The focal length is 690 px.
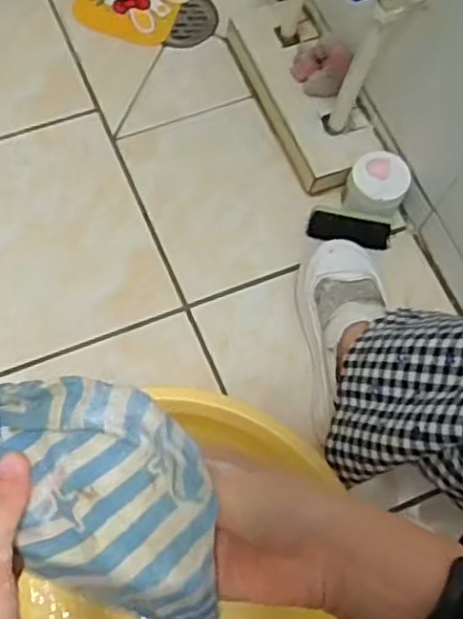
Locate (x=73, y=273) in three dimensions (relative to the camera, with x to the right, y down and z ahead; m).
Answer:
(-0.194, -0.044, 0.845)

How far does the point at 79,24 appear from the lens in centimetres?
99.4

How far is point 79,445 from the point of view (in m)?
0.309

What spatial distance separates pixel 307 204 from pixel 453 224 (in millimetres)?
180

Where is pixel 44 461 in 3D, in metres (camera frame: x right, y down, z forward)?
(-0.090, 0.073, 0.323)

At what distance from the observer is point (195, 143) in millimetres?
940

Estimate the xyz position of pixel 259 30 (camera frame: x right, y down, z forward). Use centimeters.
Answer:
(3.6, -37.7, 97.5)

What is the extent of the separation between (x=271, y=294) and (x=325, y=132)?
0.240m

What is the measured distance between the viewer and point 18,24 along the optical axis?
0.981 m

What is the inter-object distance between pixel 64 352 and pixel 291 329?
0.270m

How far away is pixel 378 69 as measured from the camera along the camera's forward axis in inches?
33.44

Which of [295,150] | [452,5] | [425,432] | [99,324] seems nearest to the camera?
[425,432]

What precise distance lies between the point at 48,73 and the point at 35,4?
0.121 meters

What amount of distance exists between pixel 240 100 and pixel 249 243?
229mm

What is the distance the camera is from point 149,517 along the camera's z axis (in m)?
0.304

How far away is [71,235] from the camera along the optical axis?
862 millimetres

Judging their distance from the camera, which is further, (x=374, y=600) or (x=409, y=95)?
(x=409, y=95)

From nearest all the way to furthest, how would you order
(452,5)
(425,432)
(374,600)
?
1. (374,600)
2. (425,432)
3. (452,5)

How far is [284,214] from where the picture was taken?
896 millimetres

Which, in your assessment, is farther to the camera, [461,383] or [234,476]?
[461,383]

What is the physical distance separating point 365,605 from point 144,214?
25.80 inches

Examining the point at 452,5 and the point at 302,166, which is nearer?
the point at 452,5

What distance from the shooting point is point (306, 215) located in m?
0.895
